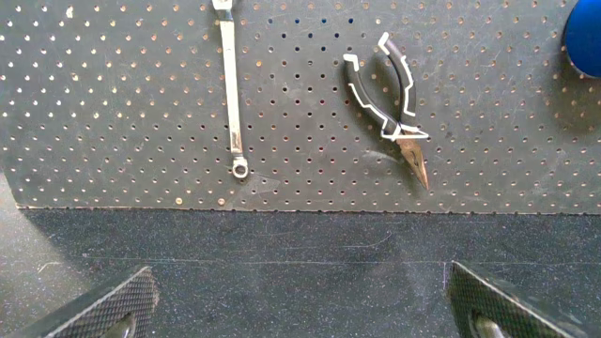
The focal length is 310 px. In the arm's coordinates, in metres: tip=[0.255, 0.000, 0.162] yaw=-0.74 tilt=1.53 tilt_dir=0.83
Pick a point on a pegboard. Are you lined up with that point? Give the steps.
Pegboard: pixel (141, 112)
Going straight down, the gripper lands: below the picture
Error right in the picture: about -0.183 m
Error up in the picture: about 0.240 m
Picture right, in the arm's axes = (cos(yaw), sin(yaw)) = (cos(-0.74), sin(-0.74)) = (0.738, -0.674)
Picture up, in the arm's axes = (-sin(yaw), cos(yaw)) = (0.674, 0.738)
Move = error right * picture right + error up * picture up = -0.183 * (0.738, -0.674) + 0.240 * (0.674, 0.738) = (0.027, 0.300) m
Goal = tip + move = (0.255, 0.000) + (0.027, 0.300) = (0.282, 0.300) m
Length of the move = sqrt(0.027^2 + 0.300^2) = 0.301 m
Lined up (within 0.02 m)? 0.301 >= 0.02, so no
